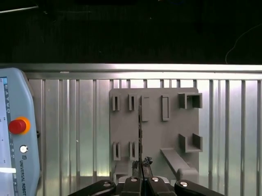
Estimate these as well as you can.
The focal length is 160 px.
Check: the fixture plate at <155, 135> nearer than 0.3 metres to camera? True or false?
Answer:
false
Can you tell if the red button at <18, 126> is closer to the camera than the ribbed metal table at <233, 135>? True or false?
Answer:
true
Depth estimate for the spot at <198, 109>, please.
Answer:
0.384 metres
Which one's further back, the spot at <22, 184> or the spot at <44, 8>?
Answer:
the spot at <44, 8>
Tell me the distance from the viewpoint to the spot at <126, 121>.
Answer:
0.376 metres
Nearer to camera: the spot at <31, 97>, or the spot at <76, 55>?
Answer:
the spot at <31, 97>
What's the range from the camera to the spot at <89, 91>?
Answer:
0.378 metres
